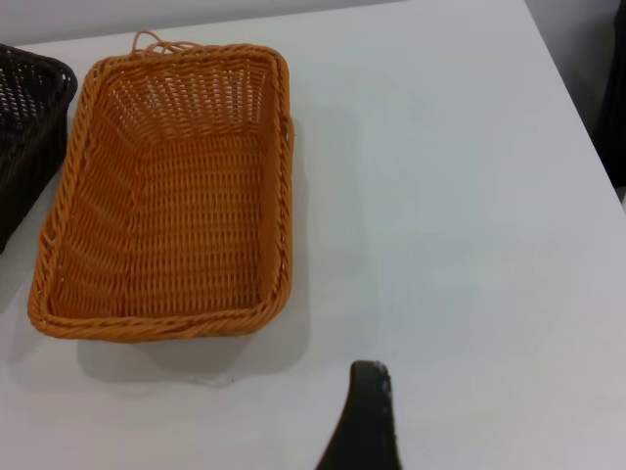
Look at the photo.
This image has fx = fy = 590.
* **point x=415, y=116 camera depth:** 63 cm
* **camera-to-point x=227, y=288 distance:** 53 cm
* **point x=441, y=61 depth estimate:** 66 cm
* **distance from point x=441, y=61 to point x=227, y=288:** 35 cm
* **distance between point x=22, y=341 and point x=567, y=250:** 49 cm
* **depth at point x=120, y=287:** 54 cm
